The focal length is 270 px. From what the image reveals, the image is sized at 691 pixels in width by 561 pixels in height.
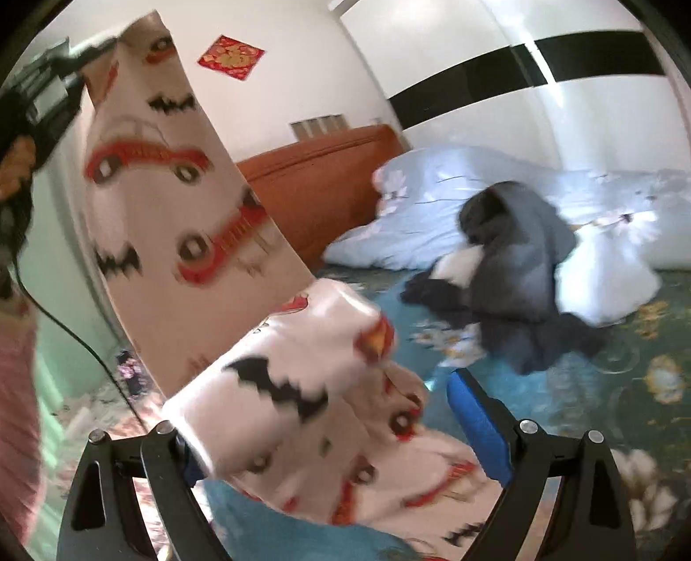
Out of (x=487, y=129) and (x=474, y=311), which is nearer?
(x=474, y=311)

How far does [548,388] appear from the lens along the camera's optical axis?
0.822 feet

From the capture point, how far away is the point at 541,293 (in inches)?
12.11

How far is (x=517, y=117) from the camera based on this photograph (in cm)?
116.2

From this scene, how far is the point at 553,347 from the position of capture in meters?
0.273

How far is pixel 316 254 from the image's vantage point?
1.236 meters

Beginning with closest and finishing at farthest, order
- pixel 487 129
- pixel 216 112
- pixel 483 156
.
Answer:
pixel 483 156 < pixel 216 112 < pixel 487 129

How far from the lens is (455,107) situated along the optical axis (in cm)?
142.1

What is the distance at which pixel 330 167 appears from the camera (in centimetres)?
129.6

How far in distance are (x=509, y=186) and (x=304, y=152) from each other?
108.2cm

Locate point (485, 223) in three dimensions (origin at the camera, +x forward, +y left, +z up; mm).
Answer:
(512, -297, 126)

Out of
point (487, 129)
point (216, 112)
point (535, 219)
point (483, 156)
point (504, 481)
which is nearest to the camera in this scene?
point (504, 481)

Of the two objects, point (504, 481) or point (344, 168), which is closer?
point (504, 481)

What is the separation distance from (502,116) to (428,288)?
57.56 inches

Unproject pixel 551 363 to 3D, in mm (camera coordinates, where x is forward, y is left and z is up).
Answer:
(273, -280, -107)

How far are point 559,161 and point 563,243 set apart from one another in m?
1.388

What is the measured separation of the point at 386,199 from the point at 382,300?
755 mm

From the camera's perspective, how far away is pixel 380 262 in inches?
35.59

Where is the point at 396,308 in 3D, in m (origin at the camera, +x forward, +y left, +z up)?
(0.638, -0.123, -0.067)

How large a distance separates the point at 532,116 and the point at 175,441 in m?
1.865

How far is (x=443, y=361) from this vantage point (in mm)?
411

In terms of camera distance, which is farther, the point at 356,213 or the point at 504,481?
the point at 356,213
